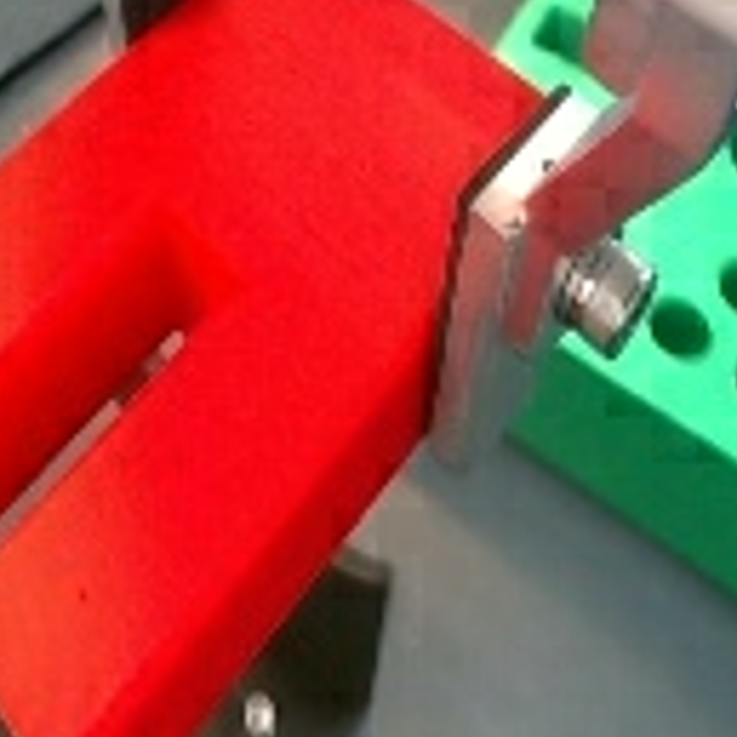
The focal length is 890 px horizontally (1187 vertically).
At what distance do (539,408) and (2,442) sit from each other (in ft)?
0.80

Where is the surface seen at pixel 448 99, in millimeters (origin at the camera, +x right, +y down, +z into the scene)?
(12, -31, 142)

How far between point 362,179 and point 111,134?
1.55 inches

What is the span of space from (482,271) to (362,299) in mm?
18

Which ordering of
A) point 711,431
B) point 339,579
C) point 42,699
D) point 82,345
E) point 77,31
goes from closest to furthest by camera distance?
1. point 42,699
2. point 82,345
3. point 339,579
4. point 711,431
5. point 77,31

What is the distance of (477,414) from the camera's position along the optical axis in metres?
0.13

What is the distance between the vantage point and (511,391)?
0.13m

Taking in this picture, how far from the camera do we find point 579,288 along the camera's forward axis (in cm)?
11.5

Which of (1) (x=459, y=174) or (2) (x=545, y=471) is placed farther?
(2) (x=545, y=471)

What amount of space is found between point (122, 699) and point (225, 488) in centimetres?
2.3

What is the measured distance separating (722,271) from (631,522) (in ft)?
0.25

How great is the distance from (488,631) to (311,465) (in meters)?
0.22

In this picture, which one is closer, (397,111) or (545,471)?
(397,111)

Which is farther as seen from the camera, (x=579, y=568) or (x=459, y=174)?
(x=579, y=568)

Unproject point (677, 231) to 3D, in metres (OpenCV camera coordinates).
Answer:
(0.113, -0.038, 0.346)

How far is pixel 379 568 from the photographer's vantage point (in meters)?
0.24

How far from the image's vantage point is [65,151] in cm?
13.4

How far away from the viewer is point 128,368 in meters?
0.14

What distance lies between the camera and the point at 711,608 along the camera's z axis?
330 millimetres

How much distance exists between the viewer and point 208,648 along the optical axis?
0.345ft

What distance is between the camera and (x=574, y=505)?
345 millimetres

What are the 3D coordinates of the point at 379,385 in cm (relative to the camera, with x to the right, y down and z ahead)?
(0.1, 0.2, 11.8)

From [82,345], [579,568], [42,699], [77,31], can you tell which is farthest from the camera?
[77,31]
